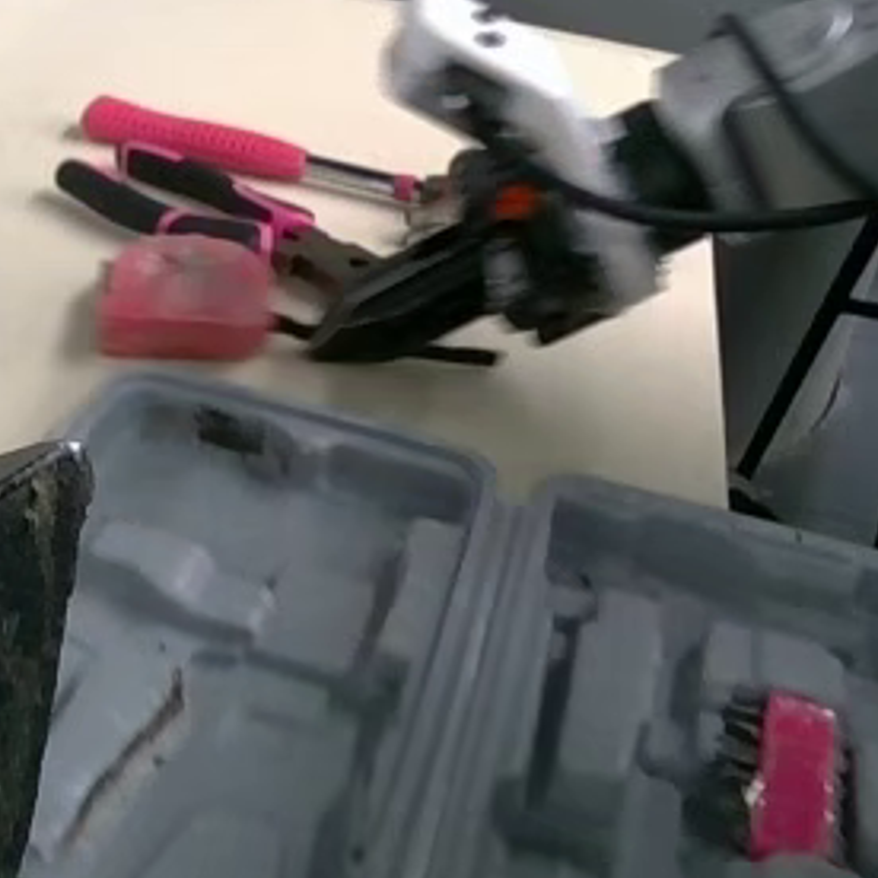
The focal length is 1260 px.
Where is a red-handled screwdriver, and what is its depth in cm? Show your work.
Position in the image: (116, 122)
Edges: (85, 114), (416, 192)
Apparent size = sqrt((416 - 85)^2 + (192 - 114)^2) = 340 px
Real size: about 14.0 cm
Distance from the camera = focal length * real size / apparent size = 1260 * 14.0 / 340 = 51.9 cm
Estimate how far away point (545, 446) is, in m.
0.373
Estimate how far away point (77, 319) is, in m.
0.395
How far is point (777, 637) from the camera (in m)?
0.309
